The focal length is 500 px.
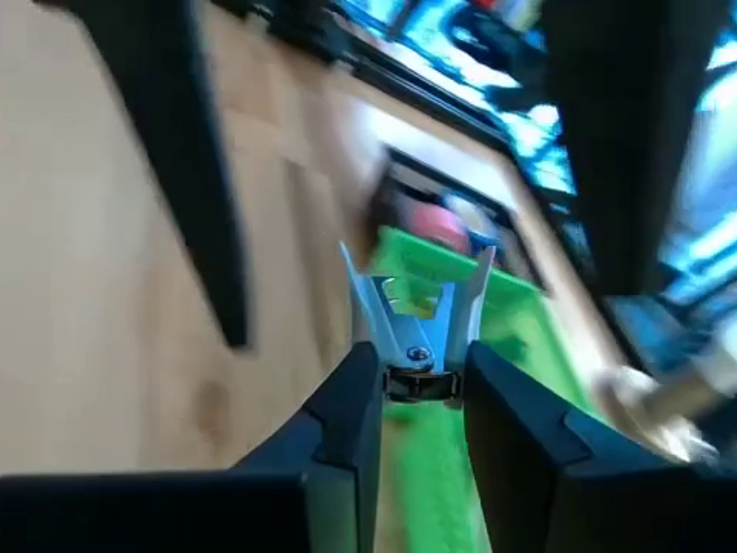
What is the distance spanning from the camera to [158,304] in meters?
0.256

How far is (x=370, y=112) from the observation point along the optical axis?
56.9 cm

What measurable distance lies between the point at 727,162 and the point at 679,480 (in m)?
5.103

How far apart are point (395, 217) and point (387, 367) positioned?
268mm

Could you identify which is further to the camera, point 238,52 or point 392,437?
point 238,52

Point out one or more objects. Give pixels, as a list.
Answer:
- stapler remover (415, 314)

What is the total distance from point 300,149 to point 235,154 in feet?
0.238

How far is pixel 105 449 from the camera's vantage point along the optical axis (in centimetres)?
20.1

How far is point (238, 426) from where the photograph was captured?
9.45 inches

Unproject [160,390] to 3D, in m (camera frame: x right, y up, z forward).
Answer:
(-0.095, -0.052, 0.229)

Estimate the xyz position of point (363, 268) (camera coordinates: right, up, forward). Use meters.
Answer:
(-0.004, 0.006, 0.378)

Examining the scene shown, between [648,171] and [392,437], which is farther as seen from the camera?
[392,437]

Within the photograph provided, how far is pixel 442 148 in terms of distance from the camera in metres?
0.633

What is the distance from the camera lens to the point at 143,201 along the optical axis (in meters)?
0.292

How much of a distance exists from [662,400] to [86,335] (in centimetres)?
46.8

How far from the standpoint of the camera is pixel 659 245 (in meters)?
0.079

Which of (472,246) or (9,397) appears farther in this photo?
(472,246)

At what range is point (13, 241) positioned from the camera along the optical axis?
0.761 feet
